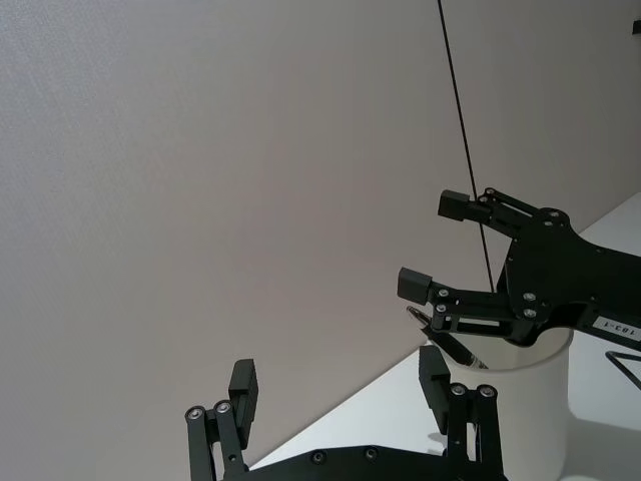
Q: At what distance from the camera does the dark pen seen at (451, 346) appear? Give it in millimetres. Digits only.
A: 258
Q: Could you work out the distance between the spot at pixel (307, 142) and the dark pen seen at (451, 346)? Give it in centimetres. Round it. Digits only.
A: 20
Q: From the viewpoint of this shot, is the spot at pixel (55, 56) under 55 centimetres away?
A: yes
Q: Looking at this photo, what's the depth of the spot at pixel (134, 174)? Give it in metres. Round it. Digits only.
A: 0.28
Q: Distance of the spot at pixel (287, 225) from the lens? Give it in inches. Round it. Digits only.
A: 13
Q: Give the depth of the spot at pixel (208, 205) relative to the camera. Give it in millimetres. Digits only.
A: 305
